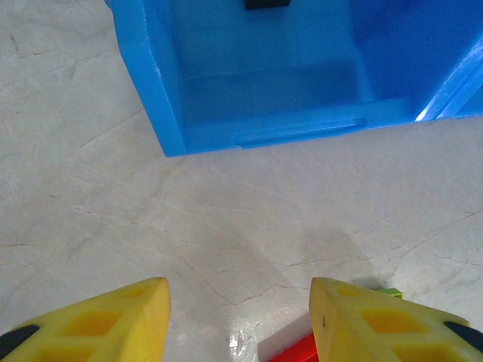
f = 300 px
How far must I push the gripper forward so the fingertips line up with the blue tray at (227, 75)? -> Still 15.4 cm.
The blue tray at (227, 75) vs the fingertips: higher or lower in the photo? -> The blue tray at (227, 75) is higher in the photo.
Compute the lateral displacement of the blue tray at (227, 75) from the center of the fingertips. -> Probably 0.7 cm to the left.
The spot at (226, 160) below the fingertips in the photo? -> No.
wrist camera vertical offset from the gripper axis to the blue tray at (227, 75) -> 4.8 cm up in the tool frame.
